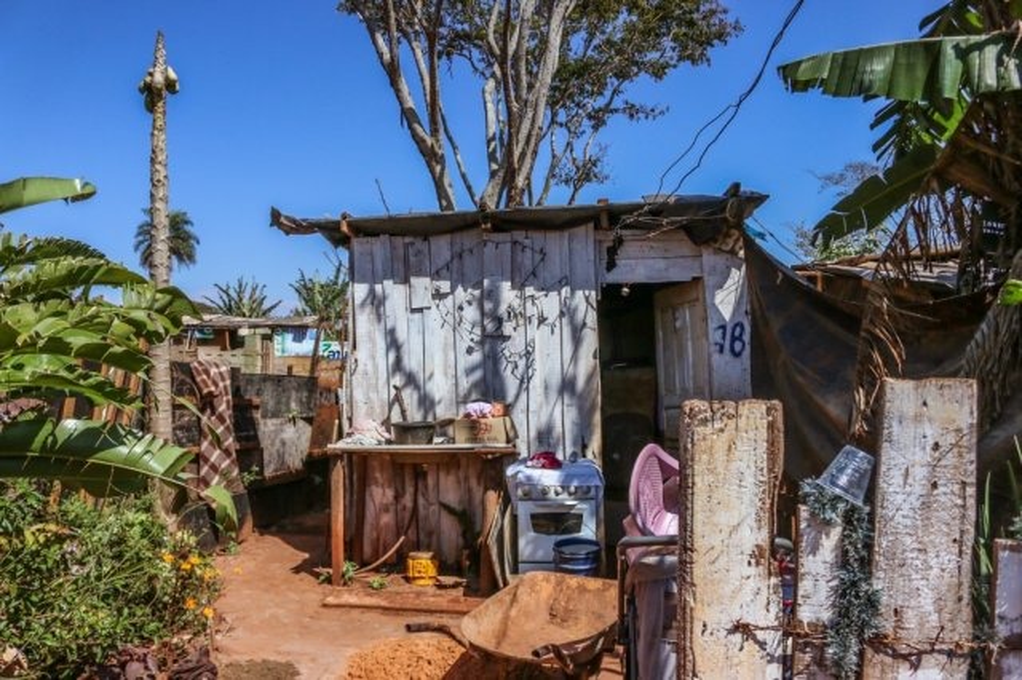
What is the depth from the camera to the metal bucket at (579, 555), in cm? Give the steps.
Opposite edges: (553, 555), (600, 555)
Physical span parallel to the image plane: about 36.4 cm
Apparent span = 600 - 553 = 47 px
Focal length: about 810 px
Depth = focal length * physical span / apparent span = 810 * 36.4 / 47 = 627.3 cm
